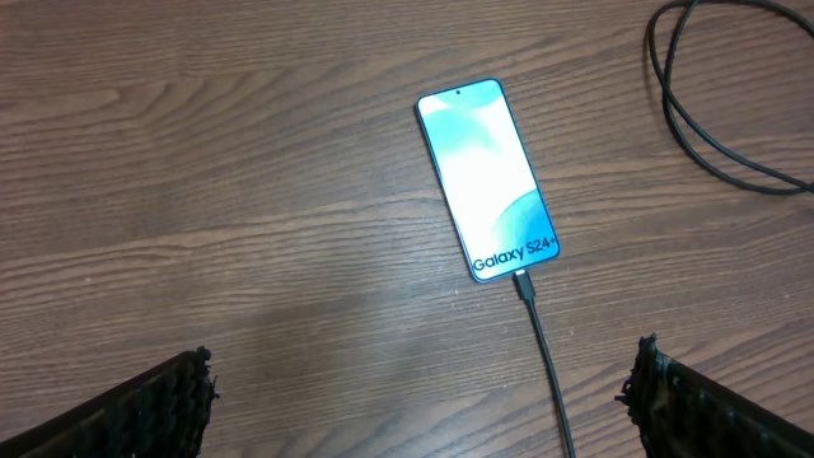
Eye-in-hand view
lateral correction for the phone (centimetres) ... 7 right
